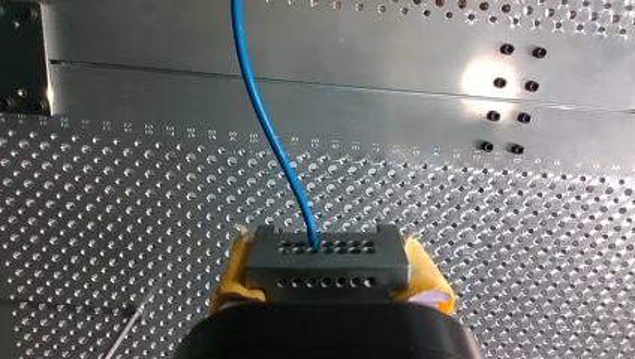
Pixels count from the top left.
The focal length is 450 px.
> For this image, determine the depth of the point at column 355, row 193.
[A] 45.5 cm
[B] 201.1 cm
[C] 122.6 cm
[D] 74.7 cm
A
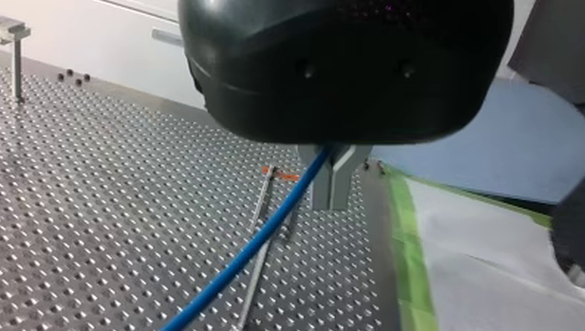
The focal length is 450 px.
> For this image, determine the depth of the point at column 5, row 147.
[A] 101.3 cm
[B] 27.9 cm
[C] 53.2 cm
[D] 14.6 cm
C
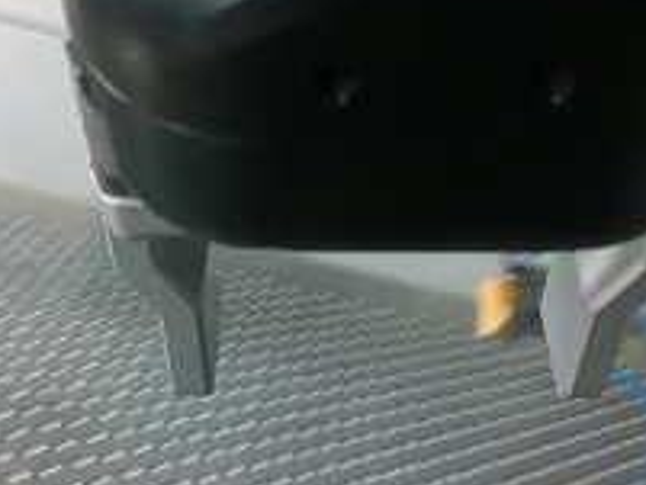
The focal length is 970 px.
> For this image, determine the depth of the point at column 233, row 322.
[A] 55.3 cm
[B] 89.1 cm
A
